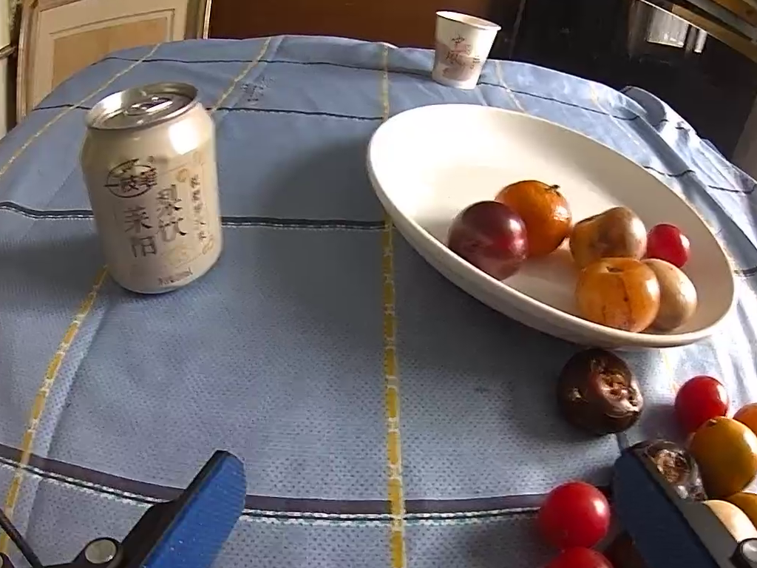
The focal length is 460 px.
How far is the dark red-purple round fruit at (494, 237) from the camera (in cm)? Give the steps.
True size: about 3.9 cm
Edges: (458, 214), (525, 258)
Apparent size = sqrt((525 - 458)^2 + (258 - 214)^2) = 80 px
Distance from the camera = focal length * true size / apparent size = 460 * 3.9 / 80 = 22.4 cm
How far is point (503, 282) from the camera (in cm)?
24.1
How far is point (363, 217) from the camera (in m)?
0.267
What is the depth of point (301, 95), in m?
0.384
